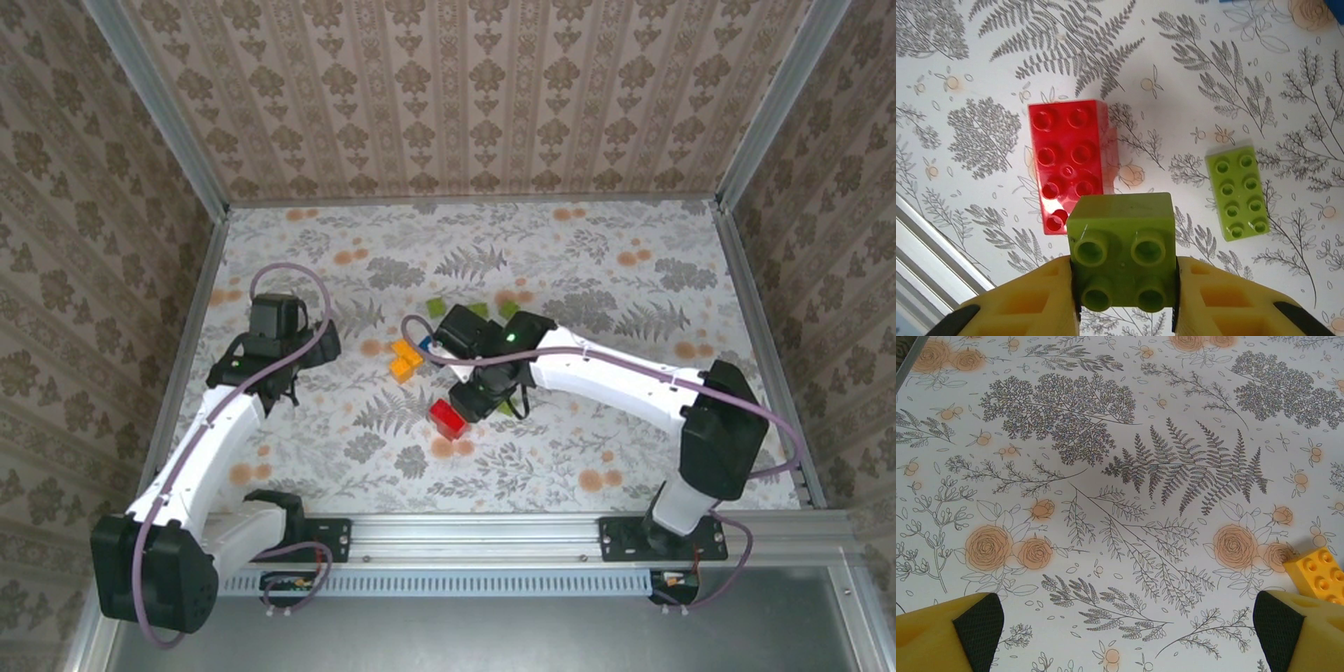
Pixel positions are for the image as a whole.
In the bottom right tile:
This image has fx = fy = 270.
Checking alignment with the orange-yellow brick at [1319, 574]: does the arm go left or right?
right
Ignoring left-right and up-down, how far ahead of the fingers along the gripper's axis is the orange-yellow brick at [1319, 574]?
4.1 inches
